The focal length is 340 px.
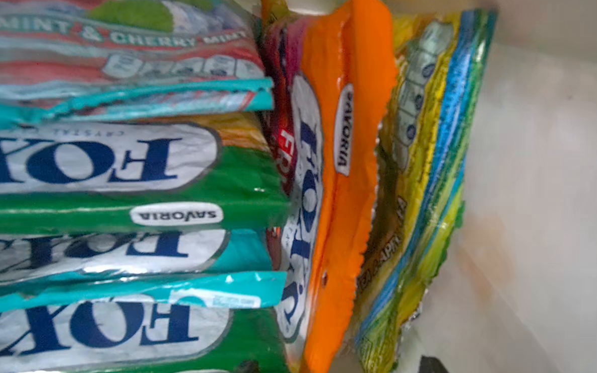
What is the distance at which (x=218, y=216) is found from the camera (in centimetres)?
11.2

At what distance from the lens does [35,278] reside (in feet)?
0.387

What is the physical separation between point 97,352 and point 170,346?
0.071 ft

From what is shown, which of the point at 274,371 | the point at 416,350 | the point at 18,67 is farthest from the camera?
the point at 416,350

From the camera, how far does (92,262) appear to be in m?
0.118

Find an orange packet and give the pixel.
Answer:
(342, 172)

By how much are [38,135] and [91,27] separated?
0.036 metres

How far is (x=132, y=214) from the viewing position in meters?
0.107

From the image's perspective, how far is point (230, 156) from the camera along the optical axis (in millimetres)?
118

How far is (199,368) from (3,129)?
0.297 ft

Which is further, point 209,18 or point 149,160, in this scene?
point 209,18

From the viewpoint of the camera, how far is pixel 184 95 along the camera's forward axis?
4.49 inches

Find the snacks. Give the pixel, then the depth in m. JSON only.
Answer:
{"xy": [53, 162], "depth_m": 0.108}

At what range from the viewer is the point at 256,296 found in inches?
4.77

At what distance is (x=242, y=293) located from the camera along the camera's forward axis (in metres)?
0.120

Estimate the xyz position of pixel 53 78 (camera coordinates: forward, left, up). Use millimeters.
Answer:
(105, 68, 29)

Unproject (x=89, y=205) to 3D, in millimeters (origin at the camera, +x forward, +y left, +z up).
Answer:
(106, 59, -5)

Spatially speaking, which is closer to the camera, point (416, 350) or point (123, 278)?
point (123, 278)

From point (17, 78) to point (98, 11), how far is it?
0.105 feet

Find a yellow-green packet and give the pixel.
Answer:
[430, 172]
